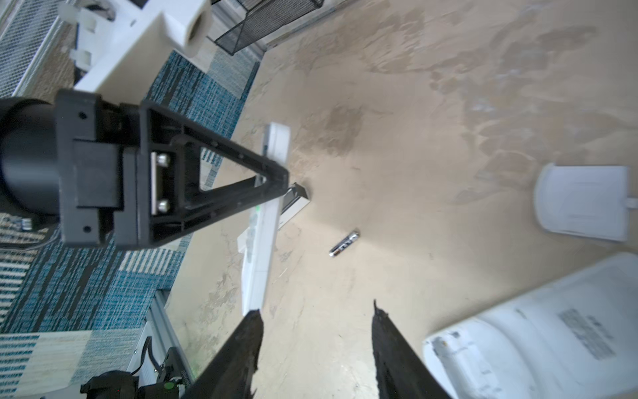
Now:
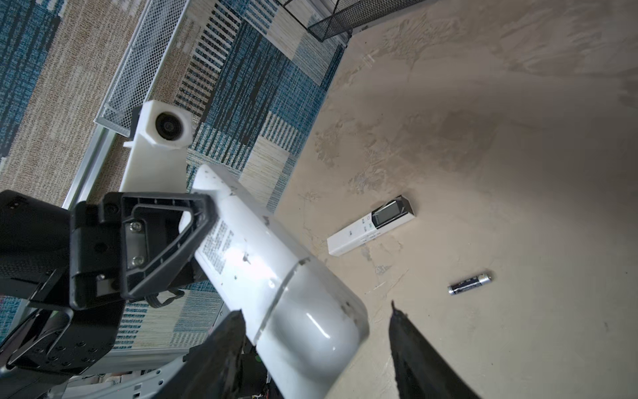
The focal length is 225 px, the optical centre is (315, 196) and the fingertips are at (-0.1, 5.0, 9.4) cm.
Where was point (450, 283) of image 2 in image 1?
[331, 248]
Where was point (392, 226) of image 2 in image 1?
[292, 213]
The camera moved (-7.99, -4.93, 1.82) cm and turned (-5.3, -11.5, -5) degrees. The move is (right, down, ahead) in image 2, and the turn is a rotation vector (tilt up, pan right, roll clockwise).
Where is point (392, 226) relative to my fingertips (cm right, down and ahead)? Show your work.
Match in image 1: (292, 213)
Lens distortion: small
Corrected for the turn = (292, 213) rotated by (5.3, 11.5, 5) degrees = (337, 192)
Parallax in x = 337 - 392 = -55 px
Pixels from centre = 337 - 315 = 22 px
Depth = (focal length × move right - pixels from centre × move ahead) / parallax = (225 × (-7.99) - 22 × 1.82) / (-55) = (-1797.75 - 40.04) / (-55) = -1837.79 / (-55) = 33.4 cm
Right of the camera ≈ 11.5 cm
Down from the camera ≈ 4.2 cm
From the fingertips = (right, down, depth) - fingertips = (11.5, 4.2, 33.4) - (-0.1, 5.0, 9.4) = (11.6, -0.8, 24.0) cm
Is that point where the fingertips would close? no
